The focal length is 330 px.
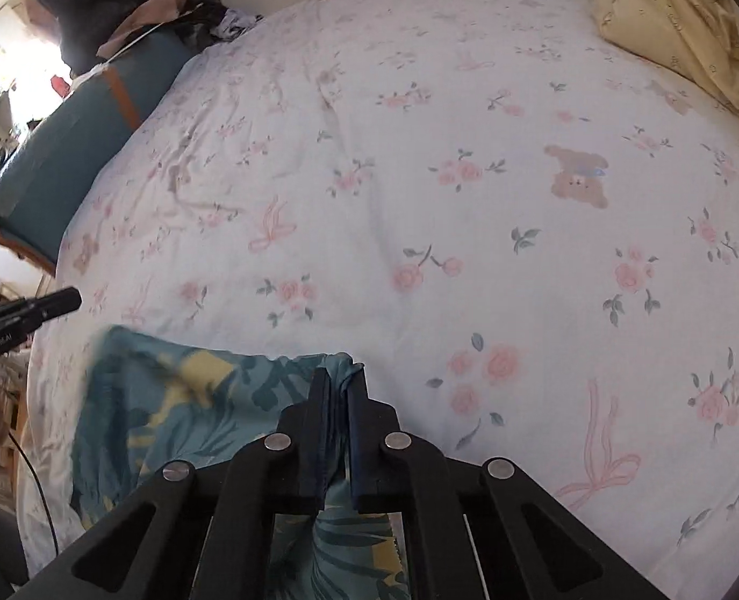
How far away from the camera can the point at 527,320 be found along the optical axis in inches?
6.32

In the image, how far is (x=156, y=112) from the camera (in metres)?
0.552

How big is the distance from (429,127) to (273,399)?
238 mm

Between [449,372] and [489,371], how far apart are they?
21mm

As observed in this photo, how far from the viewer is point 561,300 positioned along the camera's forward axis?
0.158 meters

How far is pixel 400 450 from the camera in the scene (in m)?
0.074

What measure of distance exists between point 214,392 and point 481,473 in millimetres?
152

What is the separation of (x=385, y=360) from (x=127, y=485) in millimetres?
205

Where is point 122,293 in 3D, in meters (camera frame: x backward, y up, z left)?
(-0.292, 0.006, 0.272)

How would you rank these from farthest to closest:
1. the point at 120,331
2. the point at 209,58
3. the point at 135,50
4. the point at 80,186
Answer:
1. the point at 209,58
2. the point at 135,50
3. the point at 80,186
4. the point at 120,331

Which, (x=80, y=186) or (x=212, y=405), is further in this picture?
(x=80, y=186)

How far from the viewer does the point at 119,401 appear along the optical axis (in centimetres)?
18.6

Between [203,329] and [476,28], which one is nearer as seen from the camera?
[203,329]

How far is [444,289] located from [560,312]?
0.068 meters

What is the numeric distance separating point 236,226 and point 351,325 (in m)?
0.155

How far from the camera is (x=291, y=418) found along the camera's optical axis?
90mm

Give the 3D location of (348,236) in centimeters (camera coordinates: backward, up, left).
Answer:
(-22.6, 4.4, 1.5)

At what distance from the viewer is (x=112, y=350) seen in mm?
195

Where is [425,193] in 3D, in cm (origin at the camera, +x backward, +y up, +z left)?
(-21.9, 7.3, -4.0)

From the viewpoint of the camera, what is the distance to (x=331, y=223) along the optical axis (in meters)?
0.237

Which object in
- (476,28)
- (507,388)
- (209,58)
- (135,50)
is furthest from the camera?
(209,58)

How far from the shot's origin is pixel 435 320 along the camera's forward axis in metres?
0.179

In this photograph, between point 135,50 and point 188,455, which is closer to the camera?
point 188,455
